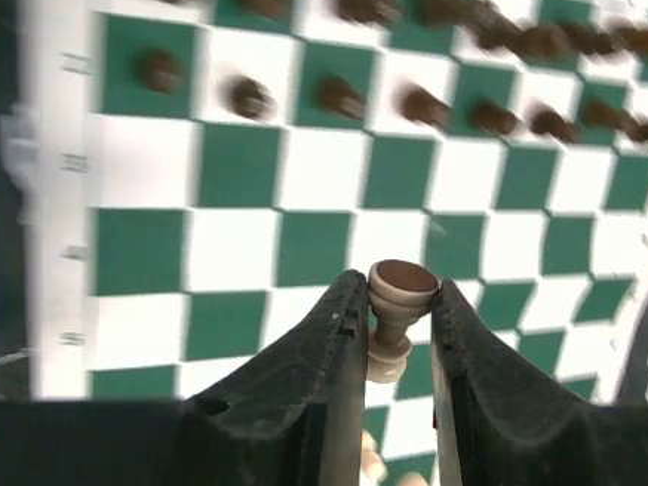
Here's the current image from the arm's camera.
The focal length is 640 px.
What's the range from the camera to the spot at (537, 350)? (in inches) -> 14.6 inches.
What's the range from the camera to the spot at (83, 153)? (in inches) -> 9.9 inches.
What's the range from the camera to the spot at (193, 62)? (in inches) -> 9.9 inches.
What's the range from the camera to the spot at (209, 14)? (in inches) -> 9.7 inches.
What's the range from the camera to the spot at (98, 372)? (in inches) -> 11.4 inches.
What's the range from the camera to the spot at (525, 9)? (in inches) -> 11.1 inches.
